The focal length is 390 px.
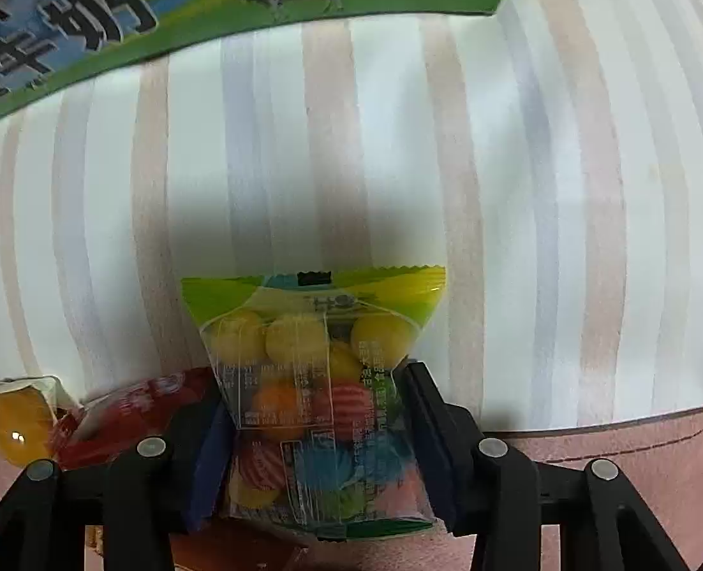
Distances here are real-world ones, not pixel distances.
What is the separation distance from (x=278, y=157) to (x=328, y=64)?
37 mm

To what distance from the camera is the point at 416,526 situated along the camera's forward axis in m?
0.088

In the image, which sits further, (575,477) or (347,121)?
(347,121)

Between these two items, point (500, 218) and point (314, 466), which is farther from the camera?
point (500, 218)

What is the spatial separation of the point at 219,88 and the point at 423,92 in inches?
2.71

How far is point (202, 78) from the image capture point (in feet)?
0.387

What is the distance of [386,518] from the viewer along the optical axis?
0.088 meters

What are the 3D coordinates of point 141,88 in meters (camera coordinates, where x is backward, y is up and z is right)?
(-0.119, 0.074, -0.078)

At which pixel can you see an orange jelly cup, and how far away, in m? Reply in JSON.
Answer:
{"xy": [17, 424], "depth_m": 0.108}

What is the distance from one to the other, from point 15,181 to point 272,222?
0.124 meters

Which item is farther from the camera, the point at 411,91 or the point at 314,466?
the point at 411,91

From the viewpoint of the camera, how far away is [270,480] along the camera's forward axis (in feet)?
0.296

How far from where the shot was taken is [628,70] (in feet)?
0.352

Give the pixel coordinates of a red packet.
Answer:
(118, 411)

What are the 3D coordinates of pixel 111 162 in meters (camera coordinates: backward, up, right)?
(-0.121, 0.045, -0.087)

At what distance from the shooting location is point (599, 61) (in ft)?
0.355

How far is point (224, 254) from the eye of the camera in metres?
0.124

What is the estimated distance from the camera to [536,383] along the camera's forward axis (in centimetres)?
12.1

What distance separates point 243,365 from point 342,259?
46 millimetres
